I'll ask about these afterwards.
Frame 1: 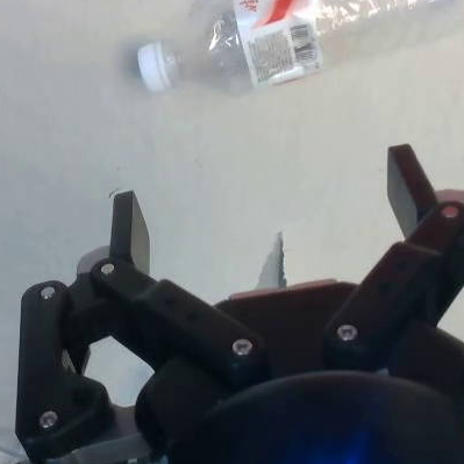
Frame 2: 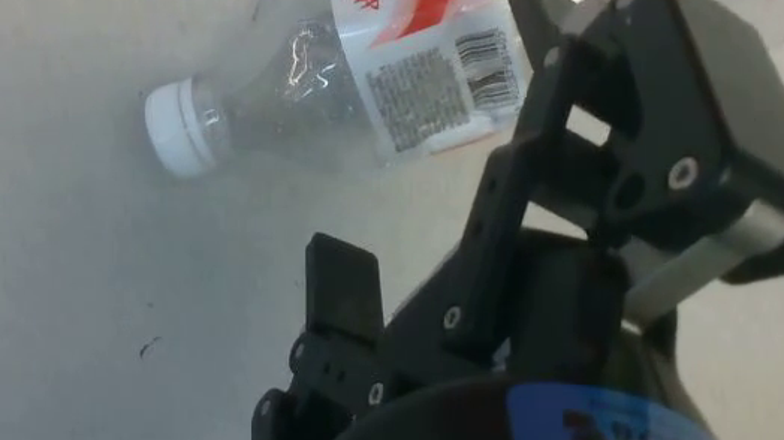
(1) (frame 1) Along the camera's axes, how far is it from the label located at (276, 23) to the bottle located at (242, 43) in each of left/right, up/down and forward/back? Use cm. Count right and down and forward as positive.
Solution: (-2.0, 0.9, 0.9)
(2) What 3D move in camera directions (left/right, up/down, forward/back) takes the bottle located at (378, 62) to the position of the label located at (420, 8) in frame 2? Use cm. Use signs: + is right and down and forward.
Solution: (1.2, -1.4, -0.5)
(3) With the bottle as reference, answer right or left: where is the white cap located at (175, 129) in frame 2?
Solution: left
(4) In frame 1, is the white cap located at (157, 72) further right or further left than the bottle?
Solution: left
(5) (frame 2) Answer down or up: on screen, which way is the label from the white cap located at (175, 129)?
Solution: up
